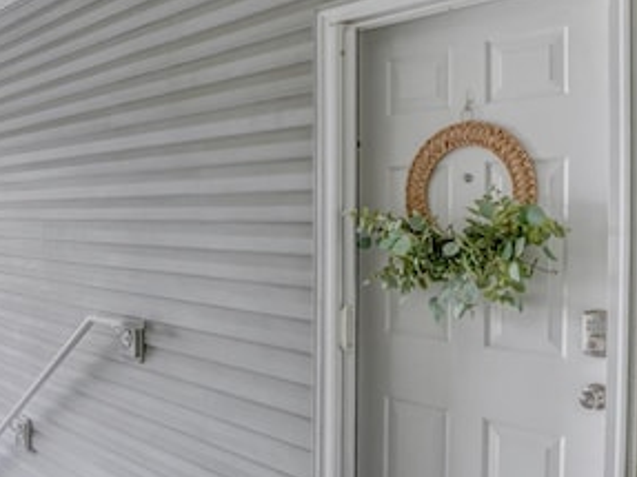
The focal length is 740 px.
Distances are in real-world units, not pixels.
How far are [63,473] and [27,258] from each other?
4.18 feet

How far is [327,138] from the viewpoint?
2512 mm

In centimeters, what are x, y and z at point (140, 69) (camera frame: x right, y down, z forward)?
(-83, -78, 336)

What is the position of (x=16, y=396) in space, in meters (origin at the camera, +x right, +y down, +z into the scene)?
(-1.86, 0.97, 4.35)

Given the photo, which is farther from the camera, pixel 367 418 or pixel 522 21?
pixel 367 418

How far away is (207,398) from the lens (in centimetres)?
303

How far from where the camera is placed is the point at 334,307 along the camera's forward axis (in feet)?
8.25

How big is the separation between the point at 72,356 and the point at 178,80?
1646 millimetres

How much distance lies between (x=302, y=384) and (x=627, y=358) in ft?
3.75

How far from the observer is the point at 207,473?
3019 mm

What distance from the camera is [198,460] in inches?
120

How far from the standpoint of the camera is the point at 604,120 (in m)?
2.02

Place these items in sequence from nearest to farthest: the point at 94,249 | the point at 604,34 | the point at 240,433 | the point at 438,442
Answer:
the point at 604,34 < the point at 438,442 < the point at 240,433 < the point at 94,249

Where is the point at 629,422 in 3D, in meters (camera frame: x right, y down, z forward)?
(0.73, 0.44, 1.84)

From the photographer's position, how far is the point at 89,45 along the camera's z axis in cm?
371

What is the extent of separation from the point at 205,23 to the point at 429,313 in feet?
4.97

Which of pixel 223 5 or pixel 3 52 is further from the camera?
pixel 3 52

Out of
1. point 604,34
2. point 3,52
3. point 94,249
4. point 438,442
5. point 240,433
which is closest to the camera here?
point 604,34

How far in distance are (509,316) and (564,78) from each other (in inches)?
26.7

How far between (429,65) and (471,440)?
1.18 meters

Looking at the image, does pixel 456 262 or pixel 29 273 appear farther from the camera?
pixel 29 273

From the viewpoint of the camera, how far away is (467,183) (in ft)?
7.54

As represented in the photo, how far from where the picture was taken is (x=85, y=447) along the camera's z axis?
12.2 ft
